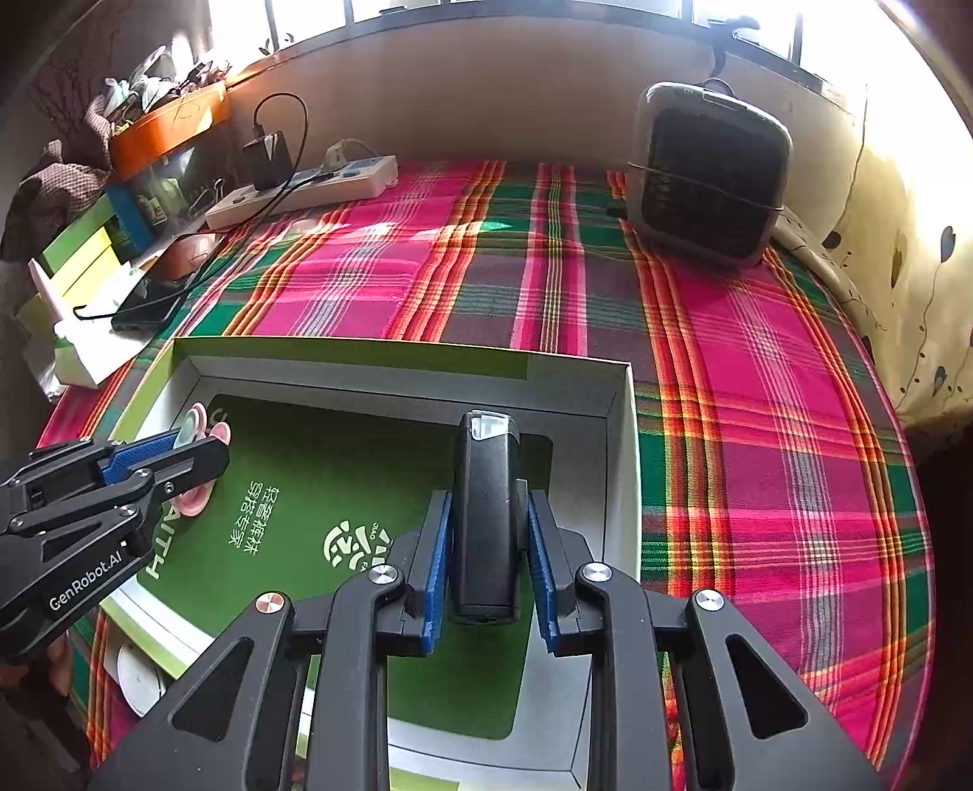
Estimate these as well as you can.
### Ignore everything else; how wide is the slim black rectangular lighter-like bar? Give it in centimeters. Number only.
2.3

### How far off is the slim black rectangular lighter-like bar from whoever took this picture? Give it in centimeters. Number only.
10.6

